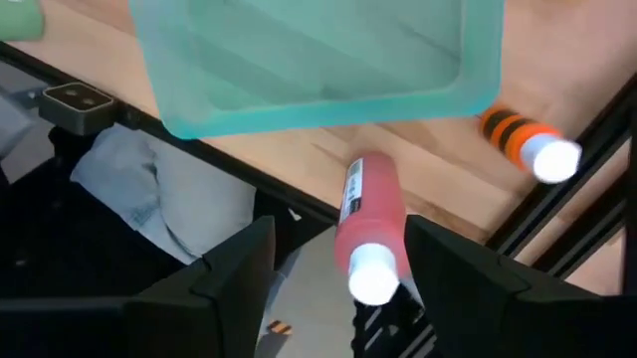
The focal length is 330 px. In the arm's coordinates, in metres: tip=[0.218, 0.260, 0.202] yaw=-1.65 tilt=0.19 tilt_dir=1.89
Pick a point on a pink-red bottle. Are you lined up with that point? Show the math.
Pink-red bottle: at (368, 228)
Where the gripper would land: (369, 103)
Gap right in the picture: about 0.008 m
Gap up in the picture: about -0.048 m
Picture right, in the arm's axes = (cos(yaw), sin(yaw)) = (cos(-1.65), sin(-1.65)) = (-0.079, -0.997)
Picture up, in the arm's axes = (-sin(yaw), cos(yaw)) = (0.997, -0.079)
Move = gap right * picture right + gap up * picture up = 0.008 * (-0.079, -0.997) + (-0.048) * (0.997, -0.079) = (-0.048, -0.004) m
Goal = tip + move = (0.218, 0.260) + (-0.048, -0.004) = (0.170, 0.256) m
Distance to move = sqrt((-0.048)^2 + (-0.004)^2) = 0.048 m
Lined up (within 0.02 m)? 0.048 >= 0.02, so no
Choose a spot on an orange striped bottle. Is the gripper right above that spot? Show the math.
Orange striped bottle: at (527, 142)
Where the gripper would land: (369, 103)
Gap right in the picture: about 0.107 m
Gap up in the picture: about -0.005 m
Picture right, in the arm's axes = (cos(yaw), sin(yaw)) = (cos(-1.65), sin(-1.65)) = (-0.079, -0.997)
Picture up, in the arm's axes = (-sin(yaw), cos(yaw)) = (0.997, -0.079)
Move = gap right * picture right + gap up * picture up = 0.107 * (-0.079, -0.997) + (-0.005) * (0.997, -0.079) = (-0.013, -0.106) m
Goal = tip + move = (0.218, 0.260) + (-0.013, -0.106) = (0.205, 0.154) m
Distance to move = sqrt((-0.013)^2 + (-0.106)^2) = 0.107 m
Lined up (within 0.02 m)? 0.107 >= 0.02, so no
